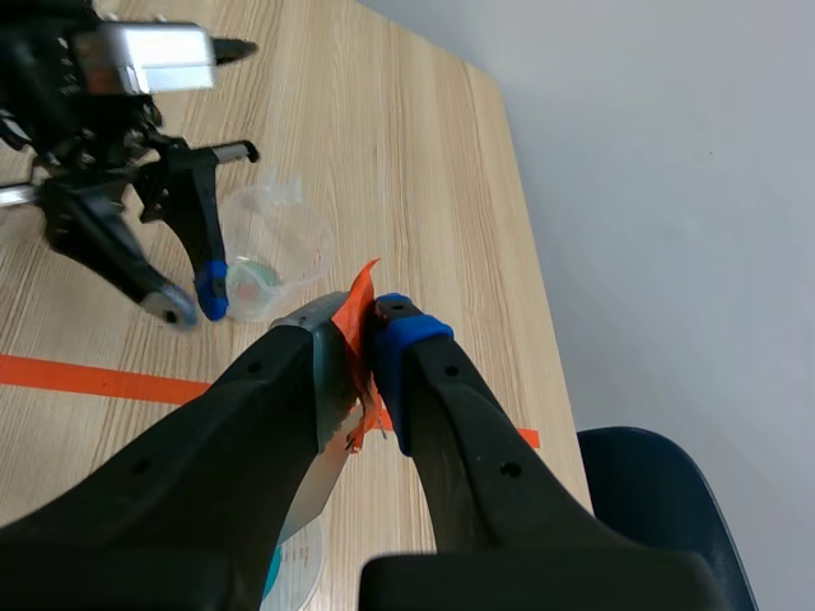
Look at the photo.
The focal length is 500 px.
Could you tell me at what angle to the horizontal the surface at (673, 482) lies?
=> Approximately 51 deg.
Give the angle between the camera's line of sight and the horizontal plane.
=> Approximately 48 deg.
